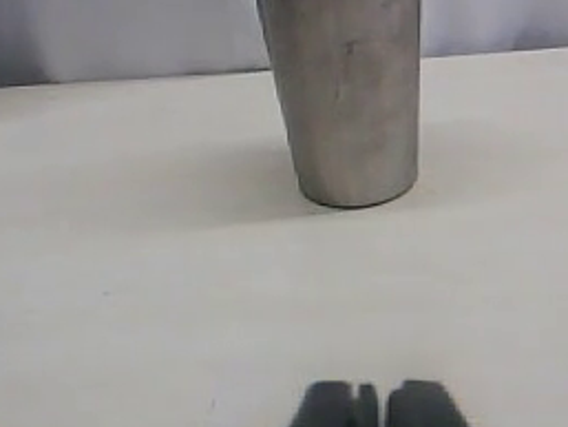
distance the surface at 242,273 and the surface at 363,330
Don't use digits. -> Seven centimetres
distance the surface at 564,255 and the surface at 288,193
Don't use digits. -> Fifteen centimetres
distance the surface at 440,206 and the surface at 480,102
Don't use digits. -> Eleven centimetres
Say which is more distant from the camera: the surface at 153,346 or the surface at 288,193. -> The surface at 288,193
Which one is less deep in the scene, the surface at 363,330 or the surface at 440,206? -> The surface at 363,330
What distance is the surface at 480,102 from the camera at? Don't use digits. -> Sixty-one centimetres
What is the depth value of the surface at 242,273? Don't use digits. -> Fifty centimetres
